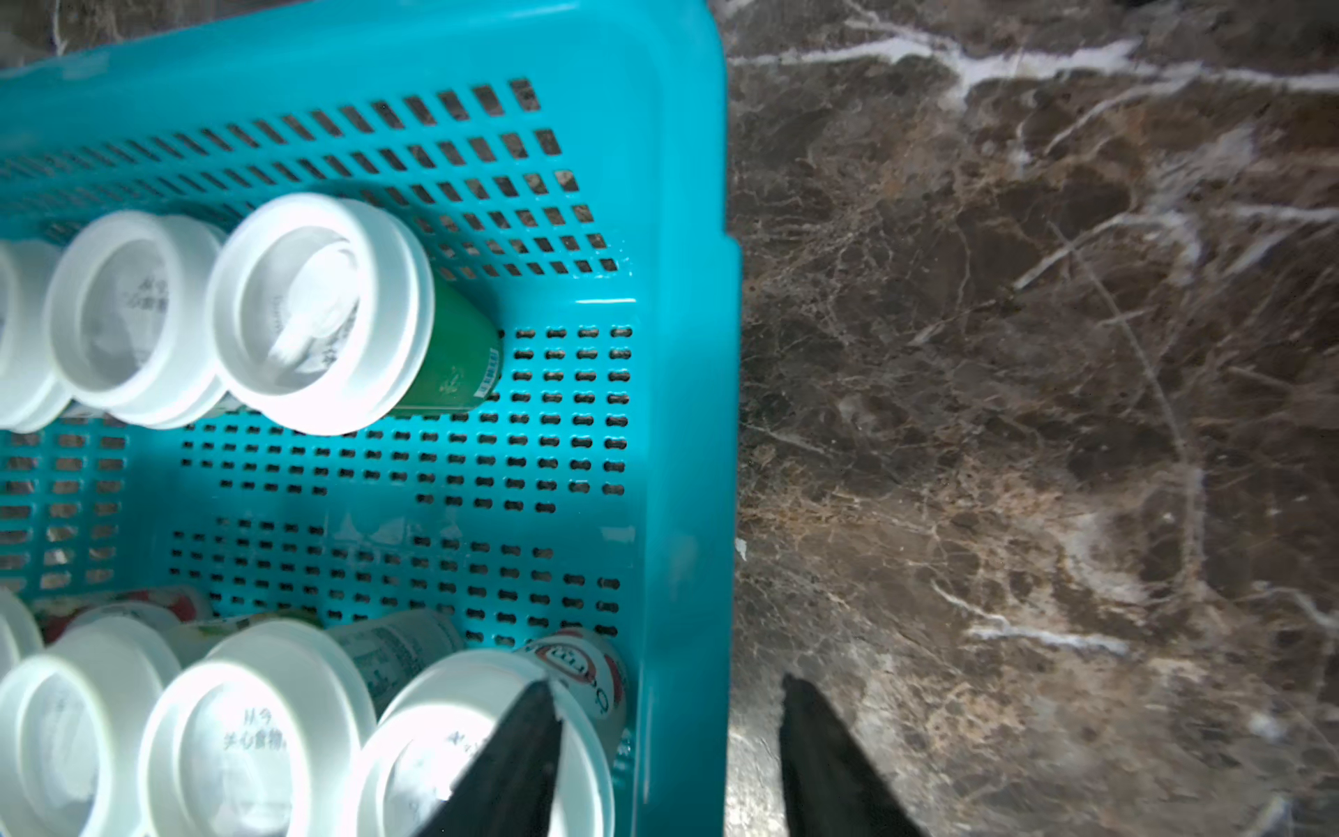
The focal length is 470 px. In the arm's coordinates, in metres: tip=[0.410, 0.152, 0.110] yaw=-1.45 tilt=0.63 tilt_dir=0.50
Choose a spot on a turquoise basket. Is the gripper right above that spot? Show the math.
Turquoise basket: pixel (527, 123)
Where the gripper would land: (665, 698)
Error right in the picture ~ -0.042 m
Error up in the picture ~ 0.132 m
Picture right, in the arm's axes = (cos(yaw), sin(yaw)) = (cos(-1.45), sin(-1.45)) = (0.121, -0.993)
Picture up, in the arm's axes = (-sin(yaw), cos(yaw)) = (0.993, 0.121)
Move = error right * picture right + error up * picture up = -0.042 * (0.121, -0.993) + 0.132 * (0.993, 0.121) = (0.126, 0.058) m
Goal = tip + move = (0.410, 0.152) + (0.126, 0.058) = (0.536, 0.210) m
Length of the move = sqrt(0.126**2 + 0.058**2) = 0.139 m
Lined up (within 0.02 m)? 0.139 >= 0.02, so no
